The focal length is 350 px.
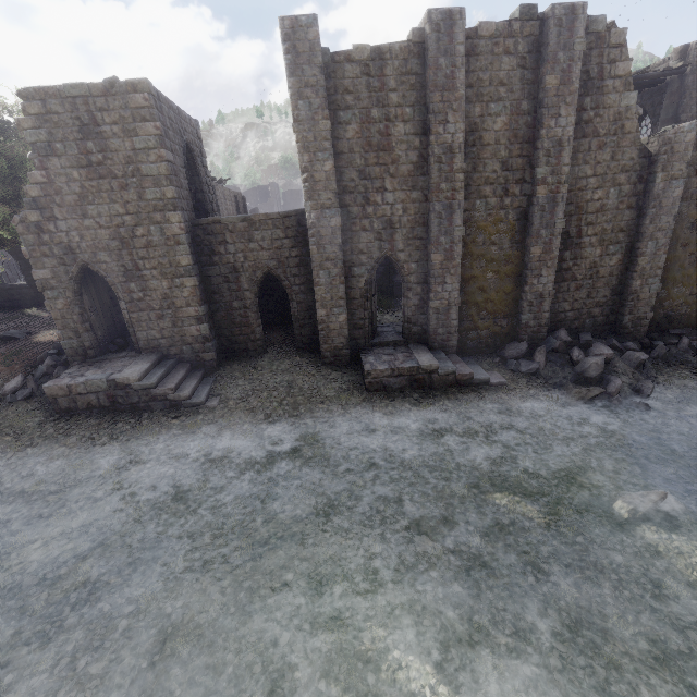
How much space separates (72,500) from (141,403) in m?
4.01

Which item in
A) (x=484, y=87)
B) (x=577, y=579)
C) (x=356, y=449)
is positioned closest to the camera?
(x=577, y=579)

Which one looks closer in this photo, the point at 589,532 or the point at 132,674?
the point at 132,674

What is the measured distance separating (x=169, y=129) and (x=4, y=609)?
50.1ft

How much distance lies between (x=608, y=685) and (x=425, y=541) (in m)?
3.94

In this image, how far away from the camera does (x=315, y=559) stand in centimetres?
856

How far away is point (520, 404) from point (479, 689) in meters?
9.64

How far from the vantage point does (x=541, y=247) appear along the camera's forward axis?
48.5 feet

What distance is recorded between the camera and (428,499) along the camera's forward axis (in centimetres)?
1010

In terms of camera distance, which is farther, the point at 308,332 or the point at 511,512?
the point at 308,332

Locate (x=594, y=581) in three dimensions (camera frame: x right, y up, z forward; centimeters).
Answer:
(557, -528, 791)

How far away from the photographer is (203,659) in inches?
267

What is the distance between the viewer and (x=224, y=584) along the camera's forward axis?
26.5 feet

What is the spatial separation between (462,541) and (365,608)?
2947 mm

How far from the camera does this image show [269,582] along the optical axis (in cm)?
809

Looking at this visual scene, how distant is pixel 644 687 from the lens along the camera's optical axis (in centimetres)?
616

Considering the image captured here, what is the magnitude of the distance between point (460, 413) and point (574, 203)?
1012 centimetres

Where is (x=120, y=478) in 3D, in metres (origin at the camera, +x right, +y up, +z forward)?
(-7.12, -4.06, 10.88)

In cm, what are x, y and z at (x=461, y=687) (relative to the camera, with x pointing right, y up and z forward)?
(202, -608, 624)

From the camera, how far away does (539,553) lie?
848 centimetres

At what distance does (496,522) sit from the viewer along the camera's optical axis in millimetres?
9367

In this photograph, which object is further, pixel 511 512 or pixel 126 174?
pixel 126 174

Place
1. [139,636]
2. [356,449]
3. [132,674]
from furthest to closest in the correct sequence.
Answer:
[356,449], [139,636], [132,674]
